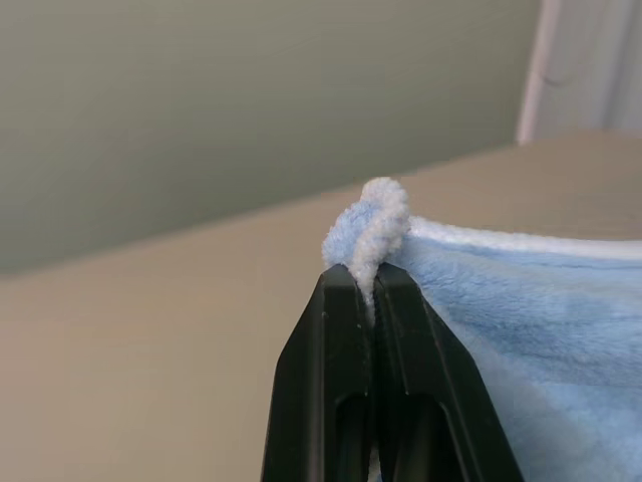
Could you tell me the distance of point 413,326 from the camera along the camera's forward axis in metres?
0.071

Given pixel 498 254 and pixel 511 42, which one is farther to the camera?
pixel 511 42

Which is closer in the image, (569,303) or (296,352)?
(296,352)

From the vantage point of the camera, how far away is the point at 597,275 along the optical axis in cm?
10.5

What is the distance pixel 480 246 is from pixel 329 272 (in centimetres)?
4.5

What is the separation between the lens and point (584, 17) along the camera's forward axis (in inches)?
30.99

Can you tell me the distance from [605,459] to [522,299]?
36 millimetres

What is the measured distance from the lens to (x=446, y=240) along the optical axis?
10.4cm

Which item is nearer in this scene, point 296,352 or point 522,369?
point 296,352

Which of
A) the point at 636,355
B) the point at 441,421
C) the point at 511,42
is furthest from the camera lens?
the point at 511,42

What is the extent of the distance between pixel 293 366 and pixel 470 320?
5.1 cm

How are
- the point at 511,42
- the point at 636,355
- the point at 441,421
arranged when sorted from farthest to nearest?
the point at 511,42
the point at 636,355
the point at 441,421

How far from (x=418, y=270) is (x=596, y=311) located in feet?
0.139

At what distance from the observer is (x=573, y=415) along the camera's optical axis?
0.089 meters

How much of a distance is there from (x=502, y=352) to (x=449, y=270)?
23 mm

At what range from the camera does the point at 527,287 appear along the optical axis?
0.096 meters

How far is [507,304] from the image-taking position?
9.5 centimetres

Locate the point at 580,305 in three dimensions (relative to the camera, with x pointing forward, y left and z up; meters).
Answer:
(0.093, -0.062, -0.015)

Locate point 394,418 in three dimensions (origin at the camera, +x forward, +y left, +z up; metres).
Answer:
(0.063, -0.012, -0.028)

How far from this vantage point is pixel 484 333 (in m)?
0.096

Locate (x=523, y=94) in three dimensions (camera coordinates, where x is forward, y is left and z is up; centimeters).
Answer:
(86.2, -44.5, 32.6)

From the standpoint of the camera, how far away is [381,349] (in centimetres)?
7.1
